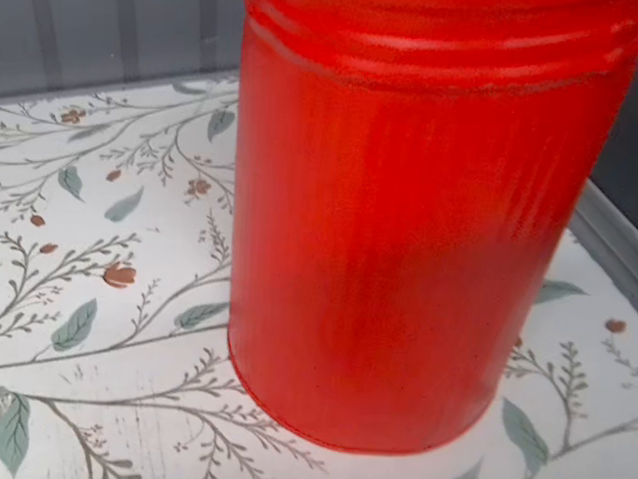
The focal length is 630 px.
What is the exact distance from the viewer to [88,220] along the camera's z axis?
30.9 centimetres

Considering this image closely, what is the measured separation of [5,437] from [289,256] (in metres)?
0.13

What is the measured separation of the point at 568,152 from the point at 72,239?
0.22 m

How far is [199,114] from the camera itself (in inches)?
15.47

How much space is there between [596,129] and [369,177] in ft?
0.17

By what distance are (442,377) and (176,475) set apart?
95mm

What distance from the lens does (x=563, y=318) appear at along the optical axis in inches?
11.50

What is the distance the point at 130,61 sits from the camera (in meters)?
0.45

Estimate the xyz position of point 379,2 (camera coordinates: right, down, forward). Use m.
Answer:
(0.010, -0.043, 0.136)

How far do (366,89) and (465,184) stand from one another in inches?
1.29

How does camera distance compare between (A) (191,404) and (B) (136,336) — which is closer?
(A) (191,404)

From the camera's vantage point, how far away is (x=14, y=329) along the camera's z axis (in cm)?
25.1

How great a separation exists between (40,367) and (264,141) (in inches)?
5.45

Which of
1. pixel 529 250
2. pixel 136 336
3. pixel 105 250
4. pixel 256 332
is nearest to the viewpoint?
pixel 529 250

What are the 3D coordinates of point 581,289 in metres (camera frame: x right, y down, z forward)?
(0.106, 0.022, 0.306)

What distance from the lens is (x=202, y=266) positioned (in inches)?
11.54

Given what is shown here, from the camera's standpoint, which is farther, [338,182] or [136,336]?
[136,336]

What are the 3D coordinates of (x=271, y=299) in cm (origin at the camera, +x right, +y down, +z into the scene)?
(-1.7, 1.8, 20.4)

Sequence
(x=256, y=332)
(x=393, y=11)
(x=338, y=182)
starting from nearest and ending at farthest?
(x=393, y=11), (x=338, y=182), (x=256, y=332)

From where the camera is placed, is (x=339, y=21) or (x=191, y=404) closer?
(x=339, y=21)

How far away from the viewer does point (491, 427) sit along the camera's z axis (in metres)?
0.25

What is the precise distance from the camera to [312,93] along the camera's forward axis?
6.11 inches

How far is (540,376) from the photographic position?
26.8cm
